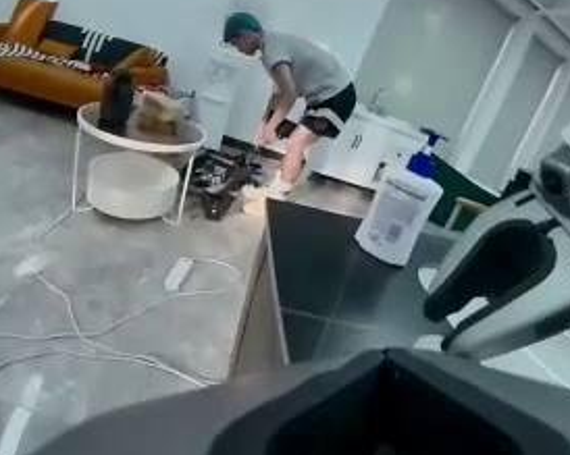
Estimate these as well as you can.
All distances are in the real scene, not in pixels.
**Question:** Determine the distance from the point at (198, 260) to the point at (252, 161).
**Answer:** 1.42 m.

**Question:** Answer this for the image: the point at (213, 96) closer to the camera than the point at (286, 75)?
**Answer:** No.

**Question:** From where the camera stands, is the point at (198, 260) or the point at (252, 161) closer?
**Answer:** The point at (198, 260).

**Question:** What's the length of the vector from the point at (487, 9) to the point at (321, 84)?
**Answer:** 2.51 m.

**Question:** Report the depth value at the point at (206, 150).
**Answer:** 2.27 m.

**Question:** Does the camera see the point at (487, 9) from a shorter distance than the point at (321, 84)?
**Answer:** No.

